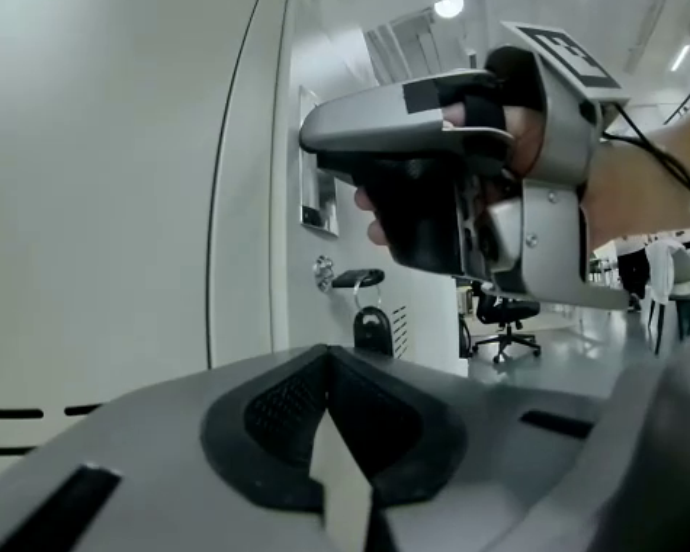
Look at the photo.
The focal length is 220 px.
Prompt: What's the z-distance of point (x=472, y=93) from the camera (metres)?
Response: 0.070

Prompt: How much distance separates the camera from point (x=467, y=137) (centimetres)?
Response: 7.6

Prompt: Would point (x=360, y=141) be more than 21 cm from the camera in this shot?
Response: No

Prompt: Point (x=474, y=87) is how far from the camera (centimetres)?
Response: 7.0

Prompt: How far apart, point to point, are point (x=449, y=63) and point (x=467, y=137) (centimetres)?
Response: 612.6

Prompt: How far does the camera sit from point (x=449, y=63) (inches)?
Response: 131.0

